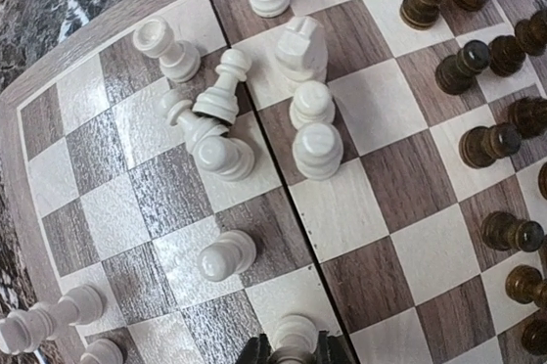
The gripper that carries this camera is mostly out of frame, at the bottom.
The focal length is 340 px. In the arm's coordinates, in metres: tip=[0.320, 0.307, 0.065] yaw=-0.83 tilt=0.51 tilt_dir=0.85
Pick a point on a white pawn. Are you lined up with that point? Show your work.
White pawn: at (294, 337)
Going straight down, the gripper lands at: (292, 350)
Offset right in the picture ≈ 0.000 m
Offset up in the picture ≈ -0.001 m
Picture right, in the arm's axes = (cos(yaw), sin(yaw)) = (cos(-0.83), sin(-0.83)) = (0.675, -0.738)
Picture up, in the arm's axes = (-sin(yaw), cos(yaw)) = (0.738, 0.675)
Move = offset right × picture right + offset up × picture up = 0.000 × (0.675, -0.738) + (-0.001) × (0.738, 0.675) = (-0.001, -0.001) m
Goal = tip + move = (0.320, 0.307) + (-0.001, -0.001) = (0.319, 0.306) m
Length of the move = √((-0.001)² + (-0.001)²) = 0.001 m
Lined up (within 0.02 m)? 0.001 < 0.02, so yes
